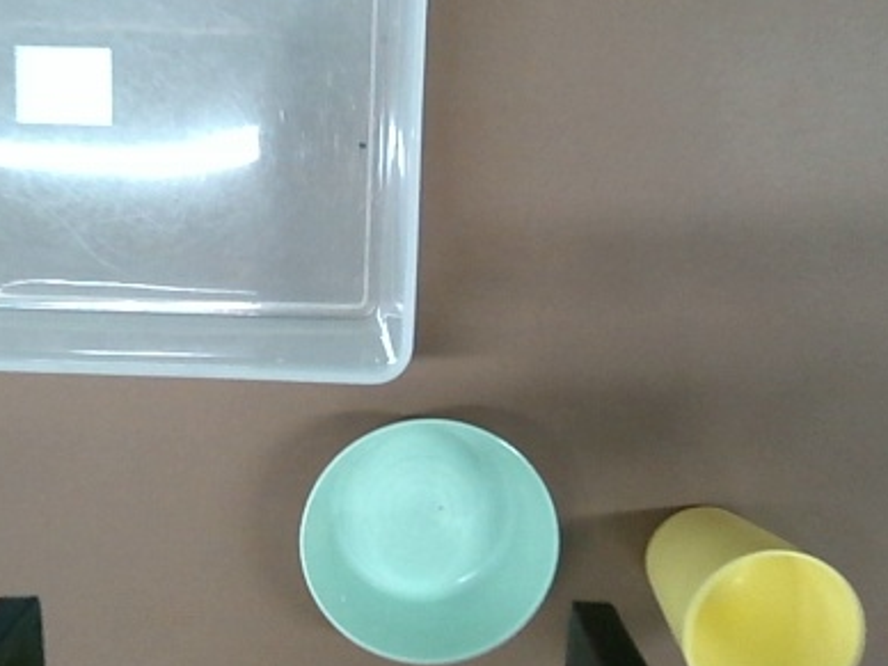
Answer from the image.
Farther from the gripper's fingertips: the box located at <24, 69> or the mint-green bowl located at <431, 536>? The box
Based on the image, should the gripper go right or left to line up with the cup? Right
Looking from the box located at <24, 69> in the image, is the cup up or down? Down
